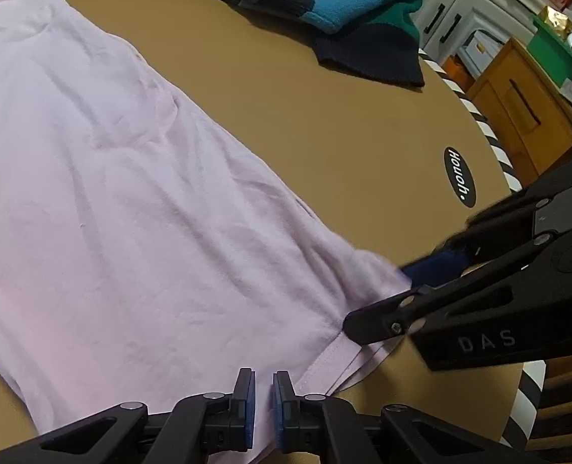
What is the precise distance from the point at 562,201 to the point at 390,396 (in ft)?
0.434

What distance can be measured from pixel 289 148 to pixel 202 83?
0.292 feet

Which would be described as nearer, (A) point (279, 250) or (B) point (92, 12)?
(A) point (279, 250)

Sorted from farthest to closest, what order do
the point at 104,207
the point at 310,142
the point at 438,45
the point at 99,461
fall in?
the point at 438,45
the point at 310,142
the point at 104,207
the point at 99,461

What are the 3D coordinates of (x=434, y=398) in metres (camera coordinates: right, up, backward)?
(0.089, -0.094, -0.194)

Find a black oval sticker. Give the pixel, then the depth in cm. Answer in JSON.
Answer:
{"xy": [460, 175], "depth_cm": 33.6}

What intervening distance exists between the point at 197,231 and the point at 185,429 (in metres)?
0.119

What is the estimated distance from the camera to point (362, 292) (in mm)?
185

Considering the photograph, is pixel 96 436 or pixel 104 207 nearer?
pixel 96 436

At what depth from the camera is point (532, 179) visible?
73.0cm

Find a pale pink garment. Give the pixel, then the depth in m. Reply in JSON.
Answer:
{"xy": [83, 168], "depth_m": 0.184}

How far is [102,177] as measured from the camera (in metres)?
0.185

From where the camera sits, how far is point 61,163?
0.596 ft

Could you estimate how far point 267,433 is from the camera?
142mm

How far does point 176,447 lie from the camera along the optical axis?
6.6 cm

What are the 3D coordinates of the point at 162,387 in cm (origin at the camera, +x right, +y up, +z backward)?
(-5.1, -6.3, -14.1)

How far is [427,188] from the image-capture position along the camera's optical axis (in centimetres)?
29.9

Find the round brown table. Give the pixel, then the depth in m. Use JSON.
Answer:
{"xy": [335, 132], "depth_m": 0.293}

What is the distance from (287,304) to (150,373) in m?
0.071

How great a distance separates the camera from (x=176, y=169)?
0.661 feet
